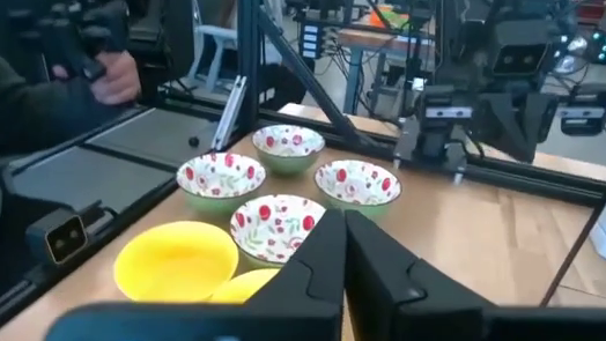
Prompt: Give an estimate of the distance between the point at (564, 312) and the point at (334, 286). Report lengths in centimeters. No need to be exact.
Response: 4cm

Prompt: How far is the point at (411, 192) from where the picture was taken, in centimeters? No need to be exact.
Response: 71cm

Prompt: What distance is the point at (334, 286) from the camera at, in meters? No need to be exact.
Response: 0.06m

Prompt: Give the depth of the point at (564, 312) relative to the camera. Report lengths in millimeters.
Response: 35mm

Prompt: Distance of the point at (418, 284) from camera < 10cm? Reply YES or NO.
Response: YES

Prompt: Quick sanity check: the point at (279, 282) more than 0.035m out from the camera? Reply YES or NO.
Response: YES

